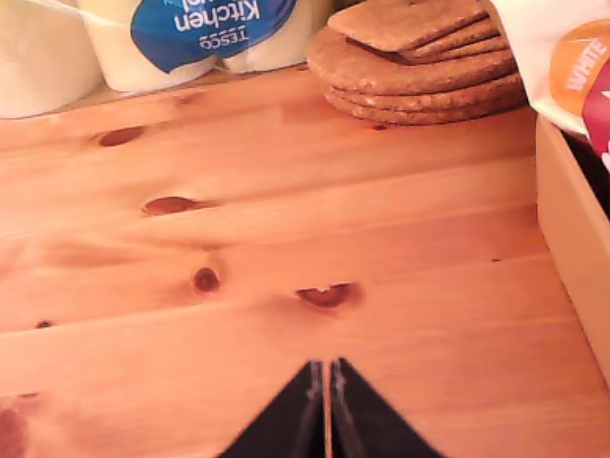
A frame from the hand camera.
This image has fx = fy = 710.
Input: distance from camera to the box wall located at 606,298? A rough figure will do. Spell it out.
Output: twenty-five centimetres
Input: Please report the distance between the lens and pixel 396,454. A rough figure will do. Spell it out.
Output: nine centimetres
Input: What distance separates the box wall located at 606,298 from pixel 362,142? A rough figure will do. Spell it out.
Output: twenty-three centimetres
